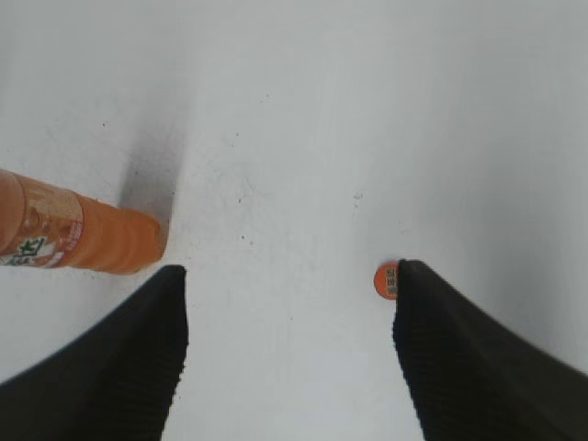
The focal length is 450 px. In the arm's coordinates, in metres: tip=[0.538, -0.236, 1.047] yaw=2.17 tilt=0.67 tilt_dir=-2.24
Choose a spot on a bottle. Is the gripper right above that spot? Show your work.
Bottle: pixel (53, 227)
Where the gripper would land: (360, 297)
Gap right in the picture ≈ -0.188 m
Gap up in the picture ≈ 0.048 m
Picture right, in the arm's axes = (cos(yaw), sin(yaw)) = (cos(2.17), sin(2.17)) = (-0.564, 0.826)
Picture up, in the arm's axes = (-sin(yaw), cos(yaw)) = (-0.826, -0.564)
Move = gap right × picture right + gap up × picture up = -0.188 × (-0.564, 0.826) + 0.048 × (-0.826, -0.564) = (0.066, -0.182) m
Target = tip + move = (0.538, -0.236) + (0.066, -0.182) = (0.604, -0.418) m
Length of the move = √(0.066² + (-0.182)²) = 0.194 m
Lined up (within 0.02 m)? 0.194 ≥ 0.02, so no
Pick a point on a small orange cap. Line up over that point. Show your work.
Small orange cap: pixel (387, 275)
Where the gripper would land: (360, 297)
Gap right in the picture ≈ 0.024 m
Gap up in the picture ≈ 0.017 m
Picture right, in the arm's axes = (cos(yaw), sin(yaw)) = (cos(2.17), sin(2.17)) = (-0.564, 0.826)
Picture up, in the arm's axes = (-sin(yaw), cos(yaw)) = (-0.826, -0.564)
Move = gap right × picture right + gap up × picture up = 0.024 × (-0.564, 0.826) + 0.017 × (-0.826, -0.564) = (-0.028, 0.010) m
Target = tip + move = (0.538, -0.236) + (-0.028, 0.010) = (0.510, -0.226) m
Length of the move = √((-0.028)² + 0.010²) = 0.030 m
Already lined up (within 0.02 m)? 0.030 ≥ 0.02, so no
